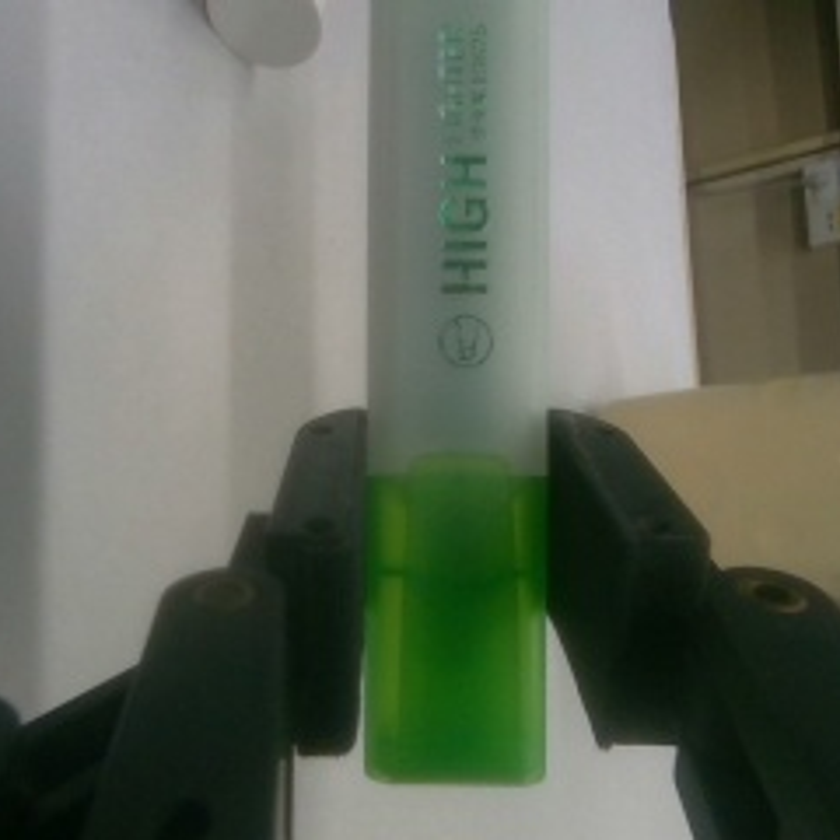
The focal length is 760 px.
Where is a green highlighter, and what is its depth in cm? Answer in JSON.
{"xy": [456, 124], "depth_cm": 8.6}
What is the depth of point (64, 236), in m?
0.145
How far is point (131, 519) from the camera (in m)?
0.151
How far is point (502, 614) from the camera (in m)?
0.081
